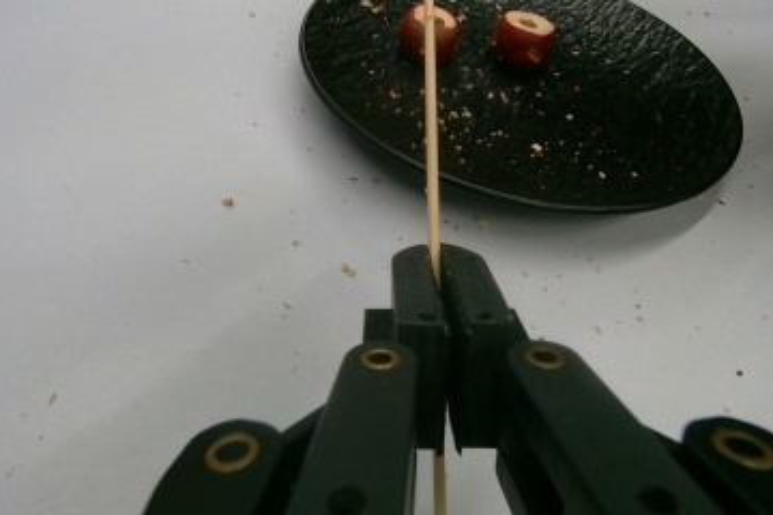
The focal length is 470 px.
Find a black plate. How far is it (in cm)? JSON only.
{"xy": [604, 134], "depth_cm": 21.2}
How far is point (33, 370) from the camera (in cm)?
13.2
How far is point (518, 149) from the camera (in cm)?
19.8
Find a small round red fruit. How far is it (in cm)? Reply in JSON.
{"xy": [524, 31], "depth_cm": 22.5}
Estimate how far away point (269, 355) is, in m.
0.143
